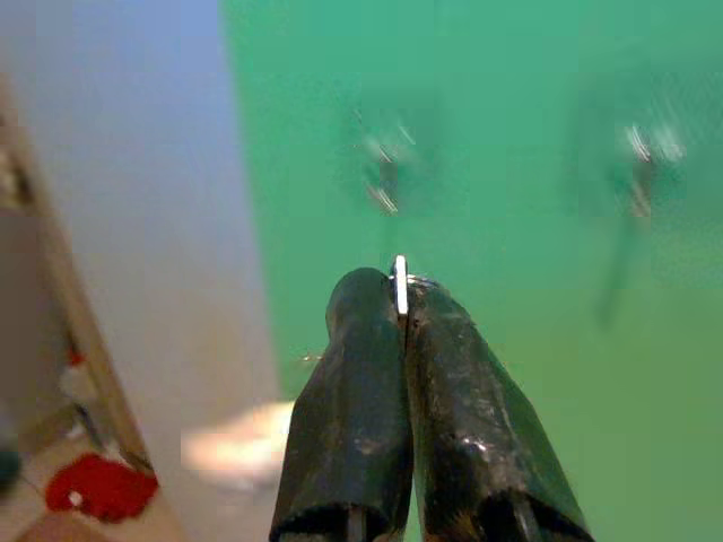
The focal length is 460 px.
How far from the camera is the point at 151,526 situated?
916mm

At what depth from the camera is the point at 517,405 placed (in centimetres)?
6.2

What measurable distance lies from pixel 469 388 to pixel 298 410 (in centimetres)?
2.4

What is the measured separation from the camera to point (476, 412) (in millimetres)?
60

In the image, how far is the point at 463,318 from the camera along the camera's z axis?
0.077 m

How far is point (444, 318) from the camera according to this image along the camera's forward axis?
7.6 cm

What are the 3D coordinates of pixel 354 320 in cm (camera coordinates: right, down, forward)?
(-0.1, 0.9, 7.7)

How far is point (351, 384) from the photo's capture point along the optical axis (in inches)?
2.47

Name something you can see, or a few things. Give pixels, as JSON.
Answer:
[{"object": "thin key ring", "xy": [400, 281]}]

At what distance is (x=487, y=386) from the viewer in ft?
0.206

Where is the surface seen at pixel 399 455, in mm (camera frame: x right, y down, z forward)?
(5, 24, 57)

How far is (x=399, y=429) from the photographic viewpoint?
0.193 ft

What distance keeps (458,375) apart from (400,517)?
0.065ft
